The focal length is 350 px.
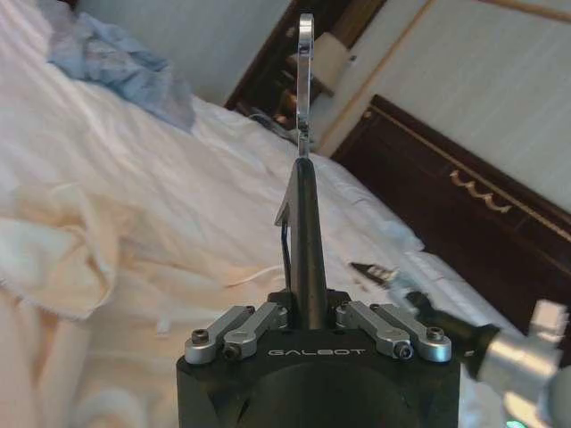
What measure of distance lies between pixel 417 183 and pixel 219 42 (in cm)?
247.4

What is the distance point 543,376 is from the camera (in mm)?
340

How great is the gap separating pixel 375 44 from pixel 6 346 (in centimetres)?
284.5

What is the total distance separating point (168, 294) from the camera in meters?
0.417

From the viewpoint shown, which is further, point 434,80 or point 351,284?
point 434,80

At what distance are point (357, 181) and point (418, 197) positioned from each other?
1.258ft

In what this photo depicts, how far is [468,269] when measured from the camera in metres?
1.744

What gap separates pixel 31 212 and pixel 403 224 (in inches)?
72.17

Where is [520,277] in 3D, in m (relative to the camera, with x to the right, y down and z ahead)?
(1.063, 0.267, 1.593)

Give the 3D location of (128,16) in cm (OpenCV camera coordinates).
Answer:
(-133.0, -170.4, 292.4)

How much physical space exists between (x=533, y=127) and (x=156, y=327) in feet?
6.619

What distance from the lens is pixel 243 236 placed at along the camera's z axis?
0.724 metres

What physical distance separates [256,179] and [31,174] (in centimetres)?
65.9

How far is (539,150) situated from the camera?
170.2 cm

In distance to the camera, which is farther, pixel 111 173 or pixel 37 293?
pixel 111 173

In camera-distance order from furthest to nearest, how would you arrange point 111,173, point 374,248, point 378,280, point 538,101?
1. point 538,101
2. point 374,248
3. point 111,173
4. point 378,280

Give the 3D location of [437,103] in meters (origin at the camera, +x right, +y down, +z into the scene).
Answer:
(0.910, -0.700, 2.120)

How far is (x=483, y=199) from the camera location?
5.813 feet

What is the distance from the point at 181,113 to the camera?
1.063 meters

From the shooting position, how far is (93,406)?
0.825ft

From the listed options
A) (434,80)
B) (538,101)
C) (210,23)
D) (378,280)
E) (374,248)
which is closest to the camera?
(378,280)

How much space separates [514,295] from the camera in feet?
5.230

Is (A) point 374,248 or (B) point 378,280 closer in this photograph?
(B) point 378,280
